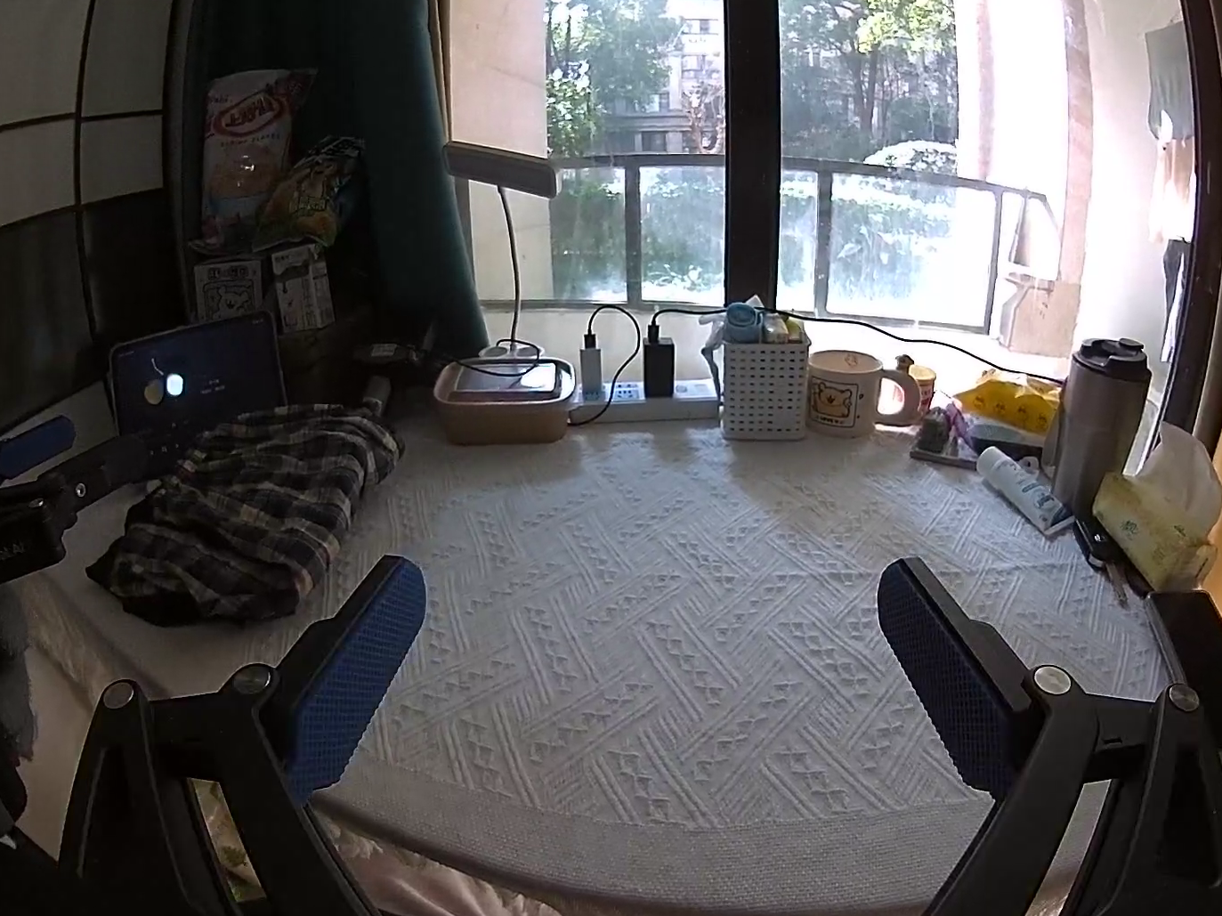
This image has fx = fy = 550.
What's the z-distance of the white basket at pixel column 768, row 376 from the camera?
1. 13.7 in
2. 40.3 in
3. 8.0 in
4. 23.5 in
4
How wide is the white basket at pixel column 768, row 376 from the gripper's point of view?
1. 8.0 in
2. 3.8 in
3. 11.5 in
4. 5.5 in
2
